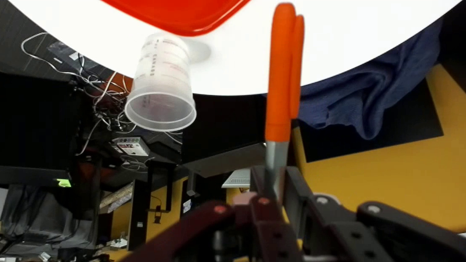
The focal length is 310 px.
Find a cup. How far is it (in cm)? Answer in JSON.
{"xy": [162, 80], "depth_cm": 37.0}
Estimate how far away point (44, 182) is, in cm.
154.7
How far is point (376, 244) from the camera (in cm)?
9.3
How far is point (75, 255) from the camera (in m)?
2.020
